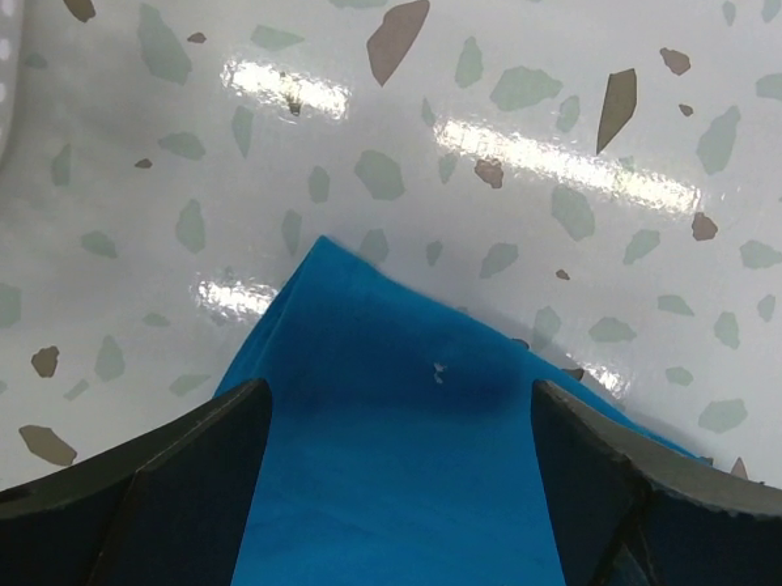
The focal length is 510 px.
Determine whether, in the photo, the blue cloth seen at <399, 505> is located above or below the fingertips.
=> Below
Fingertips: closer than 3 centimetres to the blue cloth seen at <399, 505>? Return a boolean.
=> False
